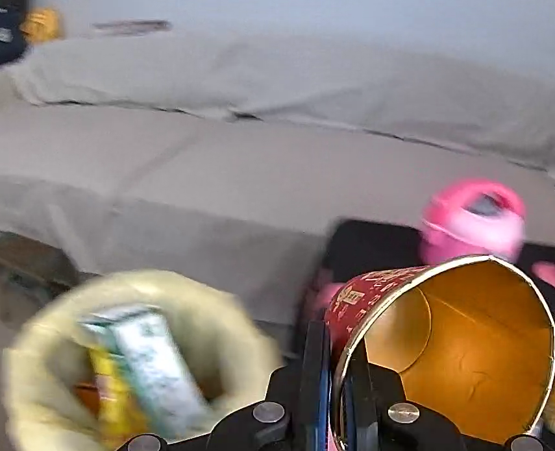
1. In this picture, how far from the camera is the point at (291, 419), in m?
0.080 m
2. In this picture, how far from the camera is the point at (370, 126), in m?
1.172 m
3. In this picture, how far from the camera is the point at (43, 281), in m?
0.861 m
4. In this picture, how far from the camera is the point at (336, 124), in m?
1.203 m
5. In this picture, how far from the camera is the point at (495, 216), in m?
0.394 m
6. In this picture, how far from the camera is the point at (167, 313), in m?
0.391 m
